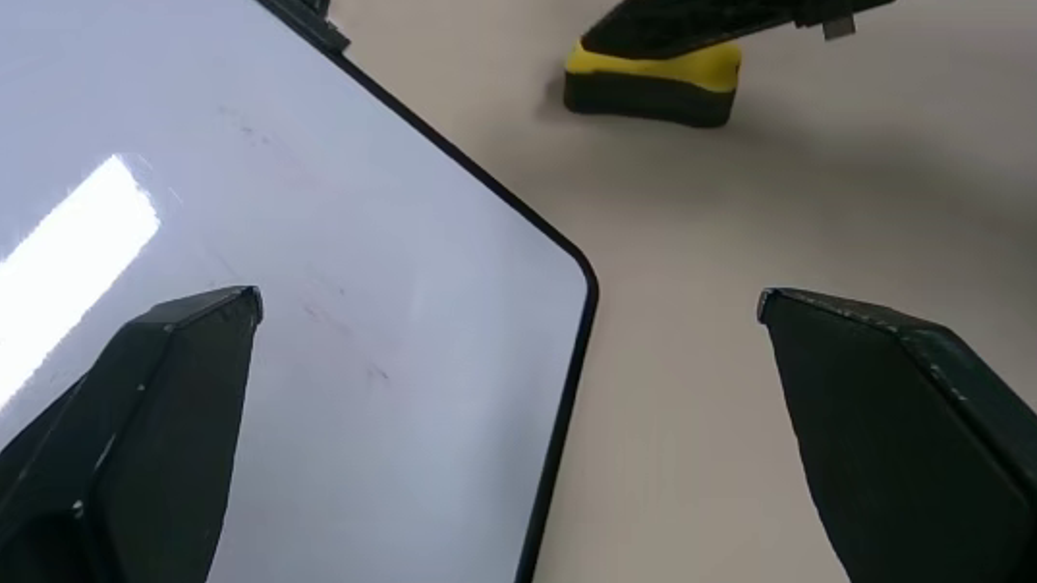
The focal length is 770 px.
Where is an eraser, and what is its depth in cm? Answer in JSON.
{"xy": [651, 80], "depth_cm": 30.8}
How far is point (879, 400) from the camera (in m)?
0.08
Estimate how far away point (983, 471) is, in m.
0.06
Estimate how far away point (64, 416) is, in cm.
6.5
